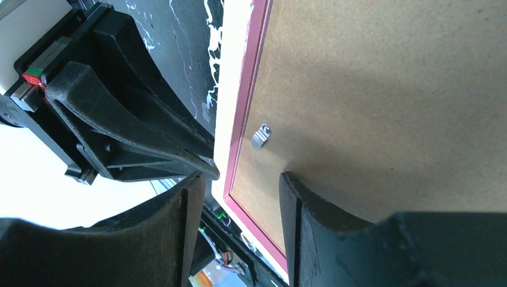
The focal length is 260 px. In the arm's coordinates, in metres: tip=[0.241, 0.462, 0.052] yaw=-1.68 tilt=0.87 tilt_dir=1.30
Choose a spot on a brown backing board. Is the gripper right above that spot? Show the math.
Brown backing board: pixel (379, 101)
Spot straight below the gripper: (265, 160)
Gap right in the picture ≈ 0.050 m
Gap up in the picture ≈ 0.065 m
Picture right, in the arm's axes = (cos(yaw), sin(yaw)) = (cos(-1.68), sin(-1.68)) = (-0.109, -0.994)
Picture up, in the arm's axes = (-sin(yaw), cos(yaw)) = (0.994, -0.109)
Move = gap right × picture right + gap up × picture up = 0.050 × (-0.109, -0.994) + 0.065 × (0.994, -0.109) = (0.059, -0.057) m
Target = tip + move = (0.241, 0.462) + (0.059, -0.057) = (0.300, 0.405) m
Length of the move = √(0.059² + (-0.057)²) = 0.082 m
Lined up (within 0.02 m)? 0.082 ≥ 0.02, so no
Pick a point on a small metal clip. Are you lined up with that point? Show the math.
Small metal clip: pixel (261, 136)
Spot straight below the gripper: (265, 160)
Gap right in the picture ≈ -0.004 m
Gap up in the picture ≈ 0.018 m
Picture right, in the arm's axes = (cos(yaw), sin(yaw)) = (cos(-1.68), sin(-1.68)) = (-0.109, -0.994)
Picture up, in the arm's axes = (-sin(yaw), cos(yaw)) = (0.994, -0.109)
Move = gap right × picture right + gap up × picture up = -0.004 × (-0.109, -0.994) + 0.018 × (0.994, -0.109) = (0.018, 0.002) m
Target = tip + move = (0.241, 0.462) + (0.018, 0.002) = (0.259, 0.464) m
Length of the move = √(0.018² + 0.002²) = 0.018 m
Lined up (within 0.02 m)? 0.018 < 0.02, so yes
